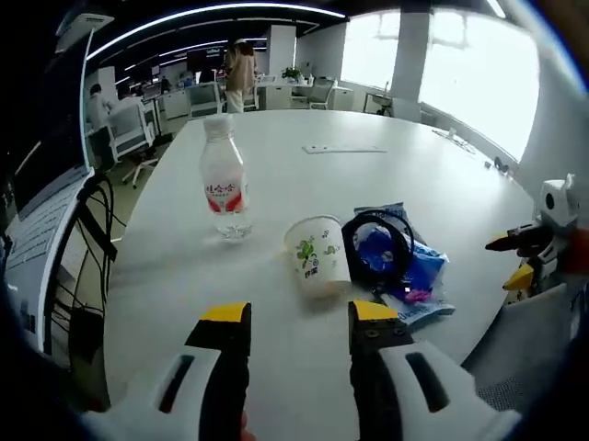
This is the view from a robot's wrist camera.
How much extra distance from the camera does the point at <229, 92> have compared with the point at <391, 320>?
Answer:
1.882 m
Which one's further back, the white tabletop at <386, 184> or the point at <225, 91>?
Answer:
The point at <225, 91>
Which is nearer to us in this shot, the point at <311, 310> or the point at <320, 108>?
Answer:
The point at <311, 310>
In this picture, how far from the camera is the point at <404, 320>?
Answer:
0.172 m
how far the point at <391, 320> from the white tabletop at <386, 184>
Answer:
0.406 m
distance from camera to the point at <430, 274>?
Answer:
0.208 m
